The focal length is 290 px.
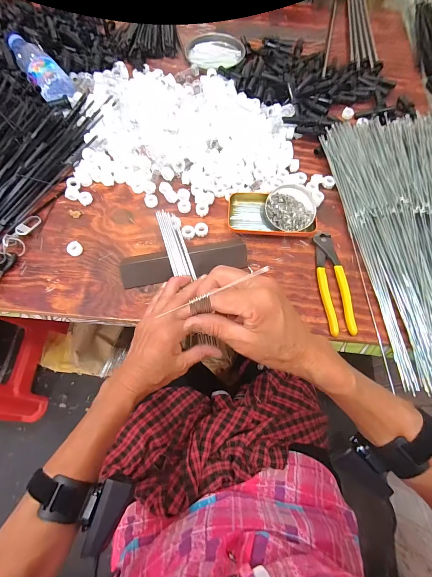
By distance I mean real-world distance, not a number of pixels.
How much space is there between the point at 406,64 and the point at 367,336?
0.707 meters

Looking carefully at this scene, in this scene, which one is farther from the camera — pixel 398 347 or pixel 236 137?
pixel 236 137

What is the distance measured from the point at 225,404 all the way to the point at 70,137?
1.901 ft

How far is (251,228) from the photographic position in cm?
48.6

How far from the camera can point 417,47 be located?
720 mm

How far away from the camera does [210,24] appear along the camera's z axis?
73.6 centimetres

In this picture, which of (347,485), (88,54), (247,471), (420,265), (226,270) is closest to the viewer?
(226,270)

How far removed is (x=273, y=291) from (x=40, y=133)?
516 mm

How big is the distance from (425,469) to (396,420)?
47 millimetres

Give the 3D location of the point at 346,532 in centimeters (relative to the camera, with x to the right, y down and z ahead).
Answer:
(19.9, 37.0, 44.0)

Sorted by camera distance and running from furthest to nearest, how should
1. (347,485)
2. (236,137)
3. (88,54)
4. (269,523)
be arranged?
(347,485)
(88,54)
(236,137)
(269,523)

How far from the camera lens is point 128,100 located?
566mm

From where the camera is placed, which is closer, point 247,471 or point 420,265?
point 420,265

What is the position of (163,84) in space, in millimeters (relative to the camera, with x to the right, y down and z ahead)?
(-110, -423, 602)

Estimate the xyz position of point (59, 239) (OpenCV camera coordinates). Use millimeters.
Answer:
(-259, -81, 479)

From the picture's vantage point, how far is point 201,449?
1.575 feet

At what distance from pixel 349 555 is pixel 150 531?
0.287 metres

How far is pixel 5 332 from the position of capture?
1165 mm

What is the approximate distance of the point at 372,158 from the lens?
512 millimetres

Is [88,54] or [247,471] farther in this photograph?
[88,54]

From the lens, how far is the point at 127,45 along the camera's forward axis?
661 mm

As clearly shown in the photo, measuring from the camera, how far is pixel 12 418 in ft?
3.375

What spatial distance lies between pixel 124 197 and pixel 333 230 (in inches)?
14.57
